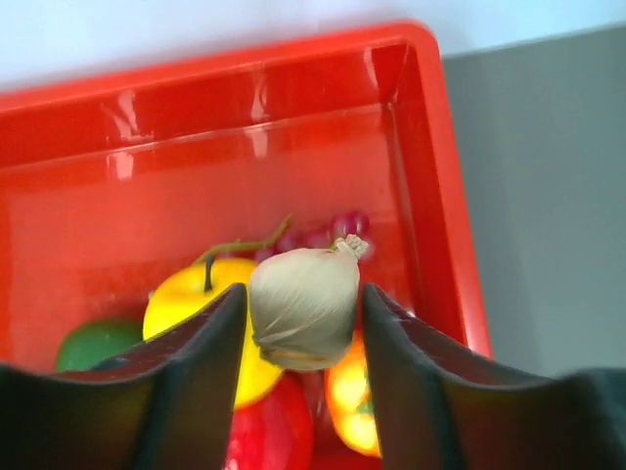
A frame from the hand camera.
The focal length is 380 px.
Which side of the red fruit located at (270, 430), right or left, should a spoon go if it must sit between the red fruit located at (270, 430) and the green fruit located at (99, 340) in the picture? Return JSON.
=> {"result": "left"}
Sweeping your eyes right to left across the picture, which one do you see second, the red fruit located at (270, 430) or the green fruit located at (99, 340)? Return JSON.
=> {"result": "the green fruit"}
